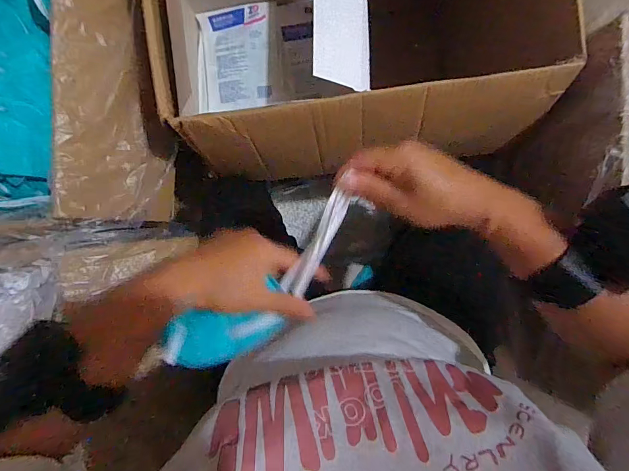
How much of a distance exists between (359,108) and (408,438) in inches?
15.55

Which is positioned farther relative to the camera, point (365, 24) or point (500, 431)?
point (365, 24)

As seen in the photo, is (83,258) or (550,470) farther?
(83,258)

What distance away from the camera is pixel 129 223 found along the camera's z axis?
1.884ft

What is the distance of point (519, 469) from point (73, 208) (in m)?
0.566

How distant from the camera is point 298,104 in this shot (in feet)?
1.590

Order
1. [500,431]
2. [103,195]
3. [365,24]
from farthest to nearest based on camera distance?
[103,195]
[365,24]
[500,431]

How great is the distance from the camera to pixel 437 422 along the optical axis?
0.240m

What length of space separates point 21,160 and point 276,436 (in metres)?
0.536

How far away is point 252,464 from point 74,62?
55.4 cm

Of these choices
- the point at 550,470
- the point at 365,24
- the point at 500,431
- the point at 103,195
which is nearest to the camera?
the point at 550,470

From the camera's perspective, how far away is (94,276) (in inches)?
20.22

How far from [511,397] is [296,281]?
0.602 feet

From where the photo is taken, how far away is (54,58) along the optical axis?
500 mm

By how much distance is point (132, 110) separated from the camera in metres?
0.577

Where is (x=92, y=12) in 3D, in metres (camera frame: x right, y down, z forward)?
(-0.318, -0.320, 0.533)

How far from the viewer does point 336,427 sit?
0.845 ft

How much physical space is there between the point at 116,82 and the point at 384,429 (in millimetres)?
586

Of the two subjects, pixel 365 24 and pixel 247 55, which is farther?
pixel 247 55

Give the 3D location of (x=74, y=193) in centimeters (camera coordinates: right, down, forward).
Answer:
(-33.0, -5.8, 51.2)

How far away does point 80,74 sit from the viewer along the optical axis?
51.5cm

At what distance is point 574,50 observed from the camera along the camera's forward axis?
1.544ft

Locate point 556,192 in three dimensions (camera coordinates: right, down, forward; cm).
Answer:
(35.6, -6.4, 53.1)
